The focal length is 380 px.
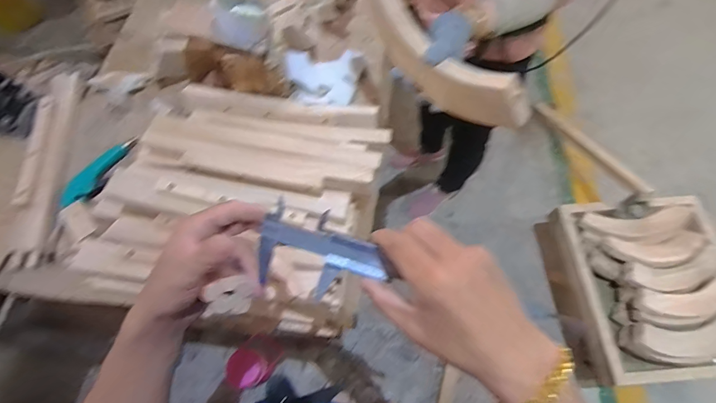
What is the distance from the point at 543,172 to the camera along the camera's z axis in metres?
1.589

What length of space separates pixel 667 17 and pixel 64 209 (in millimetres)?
2898

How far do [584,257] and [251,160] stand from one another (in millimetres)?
1073

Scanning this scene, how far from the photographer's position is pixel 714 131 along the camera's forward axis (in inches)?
69.79

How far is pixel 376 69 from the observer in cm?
80.6

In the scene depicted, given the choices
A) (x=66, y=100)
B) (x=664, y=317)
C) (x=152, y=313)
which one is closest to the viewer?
(x=152, y=313)

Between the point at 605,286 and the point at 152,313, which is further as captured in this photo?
the point at 605,286

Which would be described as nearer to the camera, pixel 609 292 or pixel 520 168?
pixel 609 292

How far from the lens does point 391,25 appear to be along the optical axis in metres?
0.545

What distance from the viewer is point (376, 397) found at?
1.283 meters

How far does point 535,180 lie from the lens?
1.585m

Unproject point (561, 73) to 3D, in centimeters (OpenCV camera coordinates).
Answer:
(90.5, -57.0, 168.8)

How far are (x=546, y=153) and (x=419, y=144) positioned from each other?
56.2 centimetres

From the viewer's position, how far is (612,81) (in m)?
1.787

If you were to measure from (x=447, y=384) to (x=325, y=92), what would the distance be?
103.6cm

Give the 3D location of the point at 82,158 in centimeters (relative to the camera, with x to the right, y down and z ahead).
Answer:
(-56.6, -8.9, 78.0)

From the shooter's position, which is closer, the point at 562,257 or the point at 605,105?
the point at 562,257

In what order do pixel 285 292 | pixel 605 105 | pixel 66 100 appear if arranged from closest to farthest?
pixel 285 292, pixel 66 100, pixel 605 105

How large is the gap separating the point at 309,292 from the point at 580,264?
999 mm

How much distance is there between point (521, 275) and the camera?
146.2cm

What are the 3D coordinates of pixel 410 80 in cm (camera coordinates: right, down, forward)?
(8.1, -18.6, 58.2)

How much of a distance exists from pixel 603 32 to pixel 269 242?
2687 millimetres

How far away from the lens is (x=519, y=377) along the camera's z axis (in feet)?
0.789
